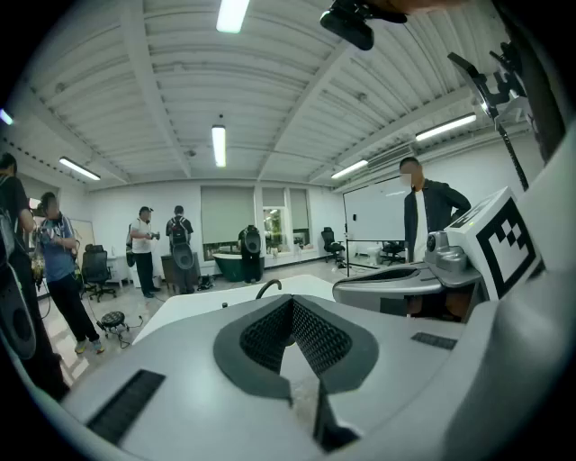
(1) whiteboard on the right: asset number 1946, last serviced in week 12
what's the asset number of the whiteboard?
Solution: the whiteboard's asset number is 1946.
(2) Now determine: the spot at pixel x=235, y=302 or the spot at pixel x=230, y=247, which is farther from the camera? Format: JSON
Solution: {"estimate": "spot at pixel x=230, y=247"}
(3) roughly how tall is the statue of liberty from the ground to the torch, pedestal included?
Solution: it's about 93 metres tall, pedestal included.
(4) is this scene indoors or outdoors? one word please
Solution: indoors
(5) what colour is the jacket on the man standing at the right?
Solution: his jacket is black.
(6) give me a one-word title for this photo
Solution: workshop
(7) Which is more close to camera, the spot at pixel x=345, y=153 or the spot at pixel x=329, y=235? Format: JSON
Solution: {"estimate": "spot at pixel x=345, y=153"}
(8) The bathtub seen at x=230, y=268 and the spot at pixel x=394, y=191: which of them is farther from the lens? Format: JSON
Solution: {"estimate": "bathtub seen at x=230, y=268"}
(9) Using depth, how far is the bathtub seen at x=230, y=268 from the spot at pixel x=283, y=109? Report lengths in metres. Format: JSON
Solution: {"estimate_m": 3.26}
